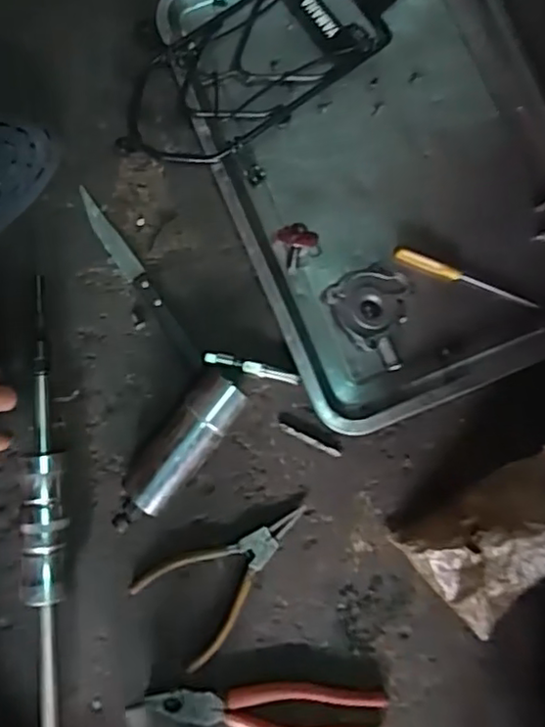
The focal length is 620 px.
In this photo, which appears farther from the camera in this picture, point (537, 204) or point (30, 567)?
point (537, 204)

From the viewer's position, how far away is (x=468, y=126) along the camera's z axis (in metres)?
0.629

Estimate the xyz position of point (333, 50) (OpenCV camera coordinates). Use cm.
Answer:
(6.5, -32.9, 61.4)

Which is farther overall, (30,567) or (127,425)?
(127,425)

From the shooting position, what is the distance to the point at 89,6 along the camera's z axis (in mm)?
607

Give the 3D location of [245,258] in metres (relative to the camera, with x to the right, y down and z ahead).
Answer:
(-0.028, -0.108, 0.618)

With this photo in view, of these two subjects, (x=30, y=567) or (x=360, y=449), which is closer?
(x=30, y=567)

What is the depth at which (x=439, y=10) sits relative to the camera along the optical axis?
617 mm

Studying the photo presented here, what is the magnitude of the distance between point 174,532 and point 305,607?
0.448 ft

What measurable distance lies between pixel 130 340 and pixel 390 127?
0.345 m

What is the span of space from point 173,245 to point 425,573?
38.1 centimetres

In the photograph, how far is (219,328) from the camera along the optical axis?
610mm

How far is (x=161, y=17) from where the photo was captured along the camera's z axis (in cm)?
59.3

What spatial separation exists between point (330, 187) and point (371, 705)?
0.471m

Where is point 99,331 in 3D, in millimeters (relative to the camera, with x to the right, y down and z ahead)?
(-171, -34, 607)

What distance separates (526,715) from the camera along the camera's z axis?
0.641 m

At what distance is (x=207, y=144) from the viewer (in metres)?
0.605

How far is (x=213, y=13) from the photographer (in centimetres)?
61.0

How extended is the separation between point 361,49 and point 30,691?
0.689 m

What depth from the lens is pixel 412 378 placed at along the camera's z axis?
619 millimetres

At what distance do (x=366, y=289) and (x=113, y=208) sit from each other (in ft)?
0.872
